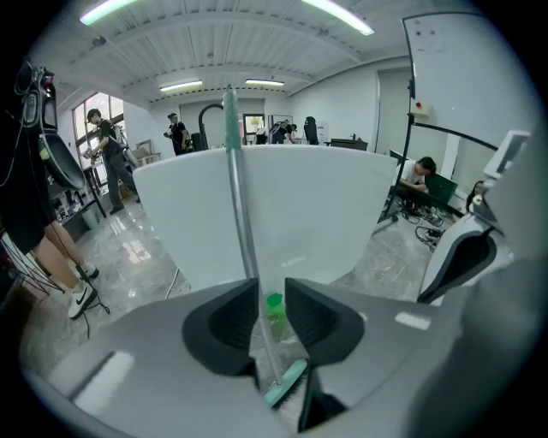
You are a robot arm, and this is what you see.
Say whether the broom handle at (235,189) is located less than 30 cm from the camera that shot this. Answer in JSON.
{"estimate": true}
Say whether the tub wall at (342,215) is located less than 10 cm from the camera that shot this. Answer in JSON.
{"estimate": false}
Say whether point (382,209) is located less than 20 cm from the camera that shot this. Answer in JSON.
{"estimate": false}
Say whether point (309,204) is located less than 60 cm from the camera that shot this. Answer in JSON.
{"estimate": true}
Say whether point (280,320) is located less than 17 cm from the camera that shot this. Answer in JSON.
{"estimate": false}
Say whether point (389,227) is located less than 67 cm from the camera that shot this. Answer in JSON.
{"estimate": false}
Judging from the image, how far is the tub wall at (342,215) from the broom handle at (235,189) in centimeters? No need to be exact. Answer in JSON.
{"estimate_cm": 28}
